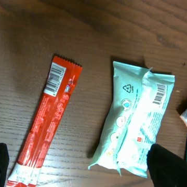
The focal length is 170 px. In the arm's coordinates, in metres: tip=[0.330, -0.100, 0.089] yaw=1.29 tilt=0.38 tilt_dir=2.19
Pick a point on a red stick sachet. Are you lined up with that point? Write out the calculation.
Red stick sachet: at (47, 125)
Where the gripper would land: (55, 111)
Error right in the picture ~ -0.008 m
Error up in the picture ~ -0.015 m
Picture right, in the arm's axes = (cos(yaw), sin(yaw)) = (cos(1.29), sin(1.29)) = (0.277, 0.961)
Picture up, in the arm's axes = (-sin(yaw), cos(yaw)) = (-0.961, 0.277)
Move = error right * picture right + error up * picture up = -0.008 * (0.277, 0.961) + (-0.015) * (-0.961, 0.277) = (0.012, -0.012) m
Target = tip + move = (0.330, -0.100) + (0.012, -0.012) = (0.342, -0.112) m
Length of the move = sqrt(0.012**2 + (-0.012)**2) = 0.017 m
Lined up (within 0.02 m)? 0.017 < 0.02, so yes
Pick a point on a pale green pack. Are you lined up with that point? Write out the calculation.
Pale green pack: at (134, 125)
Where the gripper would land: (55, 111)
Error right in the picture ~ 0.088 m
Error up in the picture ~ -0.016 m
Picture right, in the arm's axes = (cos(yaw), sin(yaw)) = (cos(1.29), sin(1.29)) = (0.277, 0.961)
Picture up, in the arm's axes = (-sin(yaw), cos(yaw)) = (-0.961, 0.277)
Move = error right * picture right + error up * picture up = 0.088 * (0.277, 0.961) + (-0.016) * (-0.961, 0.277) = (0.040, 0.080) m
Target = tip + move = (0.330, -0.100) + (0.040, 0.080) = (0.370, -0.020) m
Length of the move = sqrt(0.040**2 + 0.080**2) = 0.089 m
Lined up (within 0.02 m)? 0.089 >= 0.02, so no
